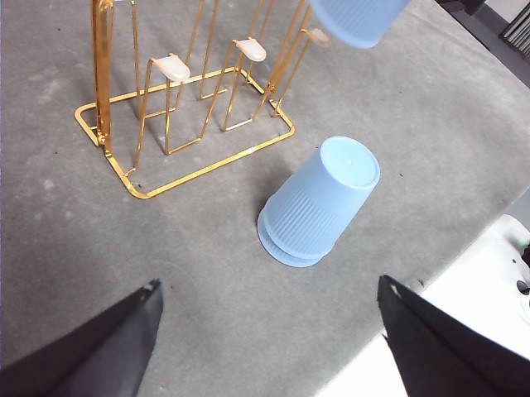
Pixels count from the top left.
Judging by the image, how wide do you think the blue cup at (302,219) is?
~70 mm.

Can you tell how far the blue cup at (302,219) is from the camera?
~340 mm.

